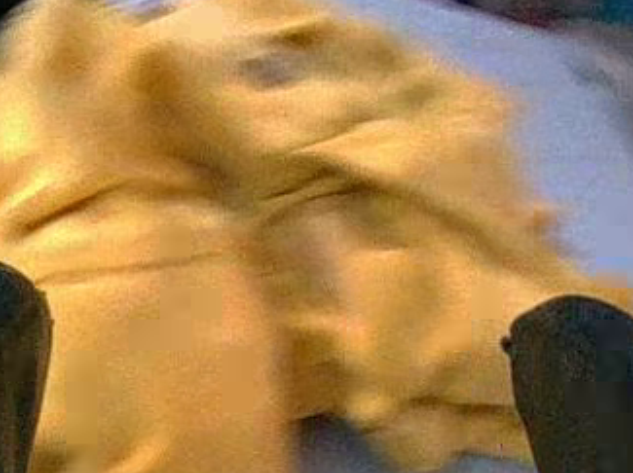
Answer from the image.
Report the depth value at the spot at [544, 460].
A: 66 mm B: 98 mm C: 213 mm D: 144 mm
B: 98 mm
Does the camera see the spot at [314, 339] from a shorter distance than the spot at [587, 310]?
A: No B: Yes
A: No
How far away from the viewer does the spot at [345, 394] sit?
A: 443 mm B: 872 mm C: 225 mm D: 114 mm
C: 225 mm
